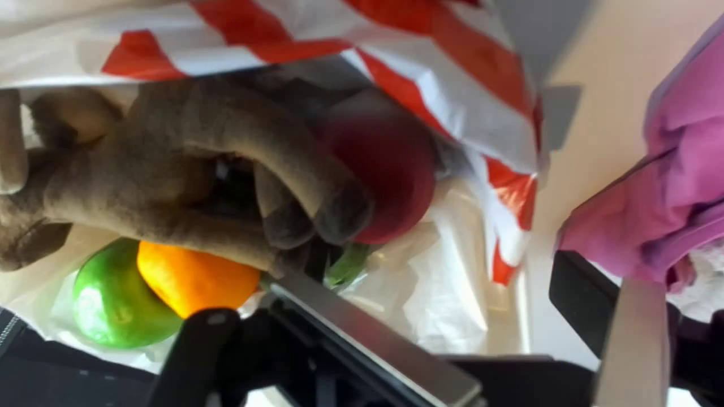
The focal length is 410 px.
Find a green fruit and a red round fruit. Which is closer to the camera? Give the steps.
Green fruit: pixel (116, 299), depth ≈ 26.4 cm
Red round fruit: pixel (396, 186), depth ≈ 19.9 cm
Compare the depths: 19.9 < 26.4
Closer to the camera: red round fruit
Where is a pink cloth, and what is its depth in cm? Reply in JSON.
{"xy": [668, 210], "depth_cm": 25.3}
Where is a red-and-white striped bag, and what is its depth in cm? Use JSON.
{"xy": [396, 45], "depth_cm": 14.5}
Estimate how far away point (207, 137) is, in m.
0.18
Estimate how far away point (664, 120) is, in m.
0.24
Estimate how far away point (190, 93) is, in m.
0.18
